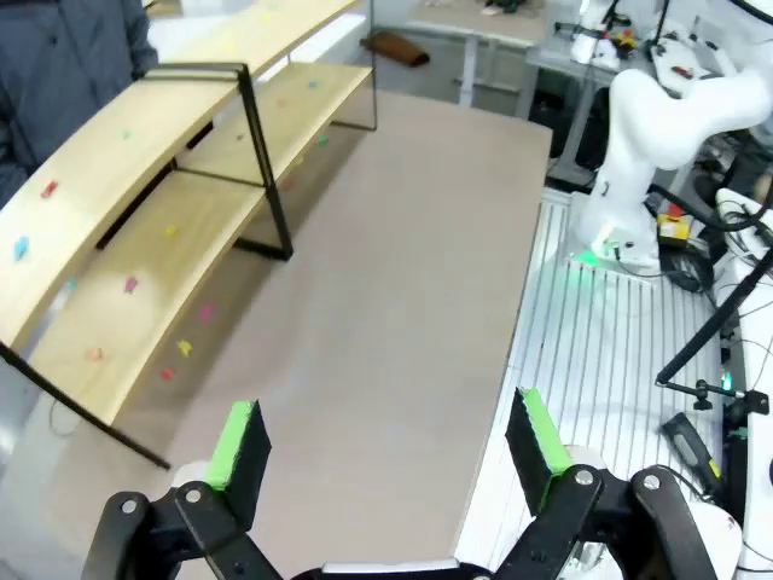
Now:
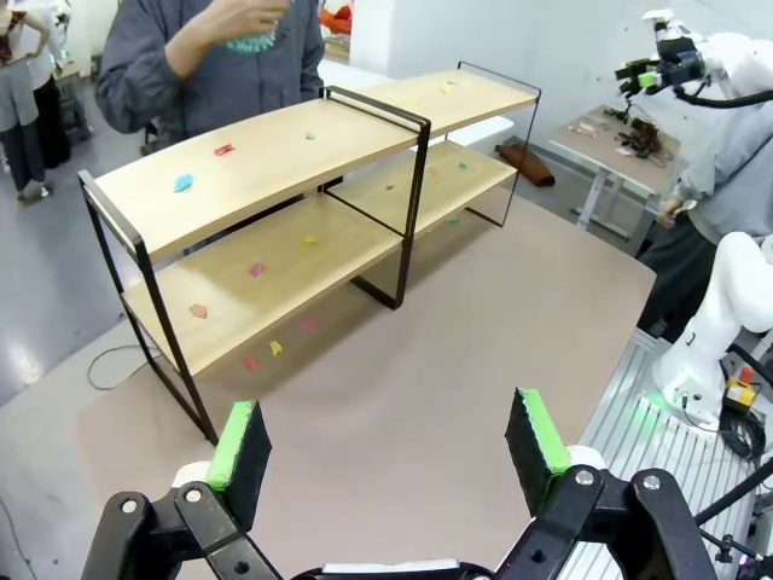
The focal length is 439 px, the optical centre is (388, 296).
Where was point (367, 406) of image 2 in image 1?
[291, 372]
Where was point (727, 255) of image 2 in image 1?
[623, 97]
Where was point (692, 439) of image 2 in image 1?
[636, 288]
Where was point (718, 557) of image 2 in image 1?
[697, 406]
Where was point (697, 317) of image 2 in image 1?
[606, 165]
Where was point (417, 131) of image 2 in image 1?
[235, 79]
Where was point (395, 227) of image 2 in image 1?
[255, 180]
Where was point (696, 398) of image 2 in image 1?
[628, 245]
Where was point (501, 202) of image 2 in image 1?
[367, 104]
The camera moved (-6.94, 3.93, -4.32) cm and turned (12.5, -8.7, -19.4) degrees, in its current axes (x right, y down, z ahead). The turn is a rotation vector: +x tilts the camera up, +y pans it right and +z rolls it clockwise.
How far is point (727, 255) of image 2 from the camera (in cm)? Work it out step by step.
In image 1: (623, 97)
Lens distortion: too large to triangulate
Depth ~ 71.4 cm
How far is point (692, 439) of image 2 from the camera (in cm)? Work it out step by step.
In image 1: (636, 288)
Lens distortion: too large to triangulate
Depth ~ 79.9 cm
